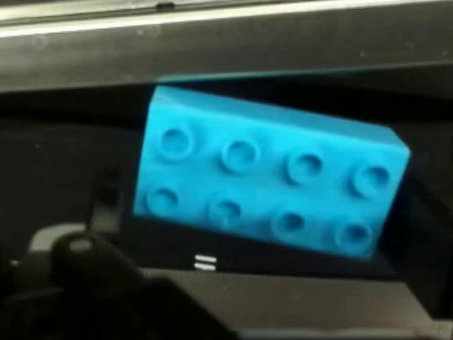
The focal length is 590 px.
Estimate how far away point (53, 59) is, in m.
0.208
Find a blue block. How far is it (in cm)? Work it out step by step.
Location: (265, 172)
Endpoints: (142, 149), (393, 197)
Size in the image = √((393 - 142)² + (197 - 149)²) = 256 px
True size ≈ 6.5 cm
Depth = focal length · true size / size in the image = 590 · 6.5 / 256 = 15.0 cm
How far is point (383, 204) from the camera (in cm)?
15.0
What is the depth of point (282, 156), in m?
0.150
